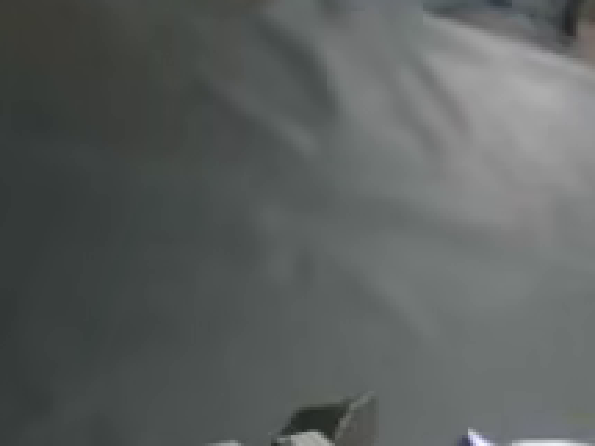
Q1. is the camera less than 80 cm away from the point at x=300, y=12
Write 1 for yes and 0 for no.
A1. 1

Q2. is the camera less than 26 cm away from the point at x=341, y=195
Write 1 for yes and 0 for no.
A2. 0

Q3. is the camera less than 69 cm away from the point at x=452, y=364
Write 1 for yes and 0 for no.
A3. 1

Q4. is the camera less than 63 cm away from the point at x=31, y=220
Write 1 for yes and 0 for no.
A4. 1

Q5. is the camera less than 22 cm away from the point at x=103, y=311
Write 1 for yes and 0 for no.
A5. 0

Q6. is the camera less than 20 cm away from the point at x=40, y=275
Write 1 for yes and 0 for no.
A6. 0

